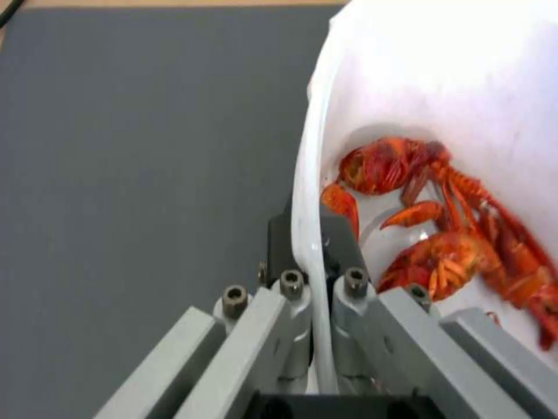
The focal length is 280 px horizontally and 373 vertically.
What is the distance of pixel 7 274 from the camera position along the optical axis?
0.185 meters

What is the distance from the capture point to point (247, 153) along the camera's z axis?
0.237 m

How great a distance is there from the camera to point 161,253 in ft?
0.662

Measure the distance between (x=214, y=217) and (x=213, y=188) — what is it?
0.019 meters

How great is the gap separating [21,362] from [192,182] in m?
0.135

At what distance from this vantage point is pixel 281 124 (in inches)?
9.81

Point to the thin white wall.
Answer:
(308, 233)

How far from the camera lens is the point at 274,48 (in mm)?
279

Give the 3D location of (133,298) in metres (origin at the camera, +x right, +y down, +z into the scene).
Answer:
(-0.098, 0.044, 0.189)

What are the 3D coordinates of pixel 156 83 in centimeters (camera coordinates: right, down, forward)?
(-11.0, -8.6, 25.2)

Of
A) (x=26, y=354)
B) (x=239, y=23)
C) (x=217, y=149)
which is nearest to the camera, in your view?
(x=26, y=354)

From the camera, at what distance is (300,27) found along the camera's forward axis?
293mm

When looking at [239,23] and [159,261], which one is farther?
[239,23]

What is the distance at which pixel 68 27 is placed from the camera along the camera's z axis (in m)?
0.265

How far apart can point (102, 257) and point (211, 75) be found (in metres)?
0.148

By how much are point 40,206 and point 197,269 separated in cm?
12.1

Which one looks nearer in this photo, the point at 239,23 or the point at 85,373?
the point at 85,373

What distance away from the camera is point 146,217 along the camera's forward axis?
209 millimetres
